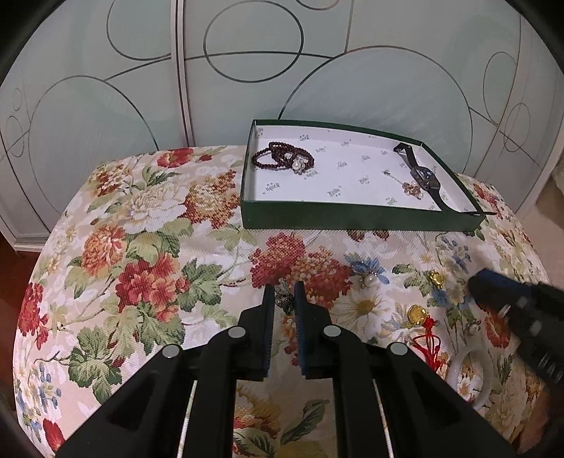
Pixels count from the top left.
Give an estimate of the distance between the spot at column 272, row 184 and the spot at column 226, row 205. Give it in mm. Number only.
60

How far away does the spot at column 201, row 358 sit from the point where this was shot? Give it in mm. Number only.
62

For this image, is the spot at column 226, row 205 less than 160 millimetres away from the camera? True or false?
False.

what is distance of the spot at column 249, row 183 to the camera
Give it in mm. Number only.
231

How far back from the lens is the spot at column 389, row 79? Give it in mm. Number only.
260

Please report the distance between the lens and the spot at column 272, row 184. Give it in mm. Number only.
244

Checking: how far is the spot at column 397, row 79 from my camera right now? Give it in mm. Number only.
258

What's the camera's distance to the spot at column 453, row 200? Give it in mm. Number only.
269

